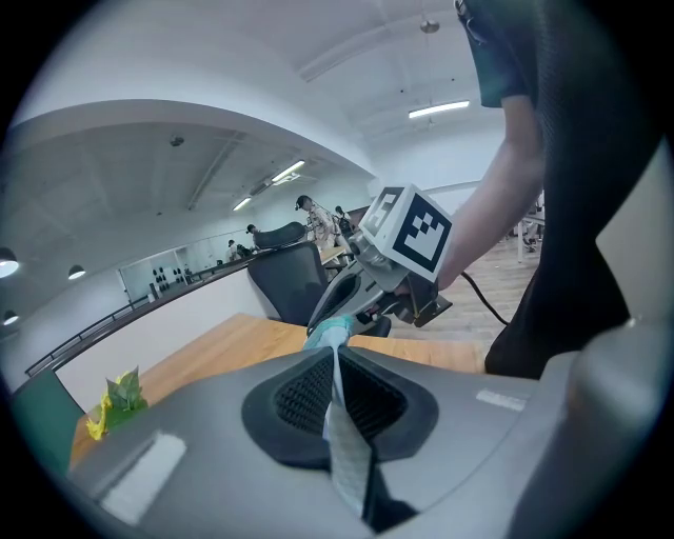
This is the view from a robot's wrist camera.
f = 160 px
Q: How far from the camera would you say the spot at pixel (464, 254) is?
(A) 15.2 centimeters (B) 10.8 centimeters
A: (A)
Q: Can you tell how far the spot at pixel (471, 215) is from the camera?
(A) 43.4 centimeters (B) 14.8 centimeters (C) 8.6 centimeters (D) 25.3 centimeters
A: (B)
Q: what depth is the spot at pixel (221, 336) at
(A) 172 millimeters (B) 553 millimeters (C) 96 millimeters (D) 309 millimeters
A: (B)
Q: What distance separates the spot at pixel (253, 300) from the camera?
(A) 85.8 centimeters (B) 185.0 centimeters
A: (A)
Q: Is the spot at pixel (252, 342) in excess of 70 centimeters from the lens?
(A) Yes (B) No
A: (B)
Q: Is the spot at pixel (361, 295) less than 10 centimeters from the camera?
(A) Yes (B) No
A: (B)
